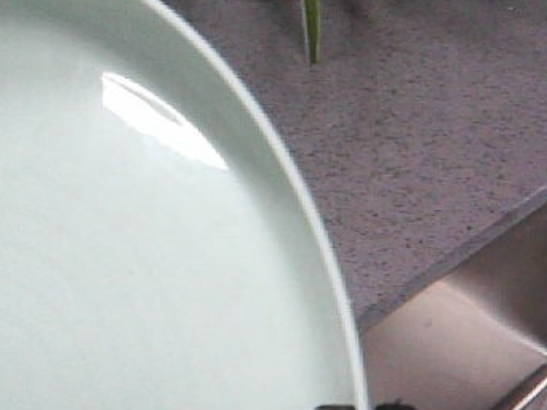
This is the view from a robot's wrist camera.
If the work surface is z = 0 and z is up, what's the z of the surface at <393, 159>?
Its height is 0 millimeters.

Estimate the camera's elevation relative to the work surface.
It's 292 millimeters up.

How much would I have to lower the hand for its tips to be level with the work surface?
I'd estimate 189 millimeters.

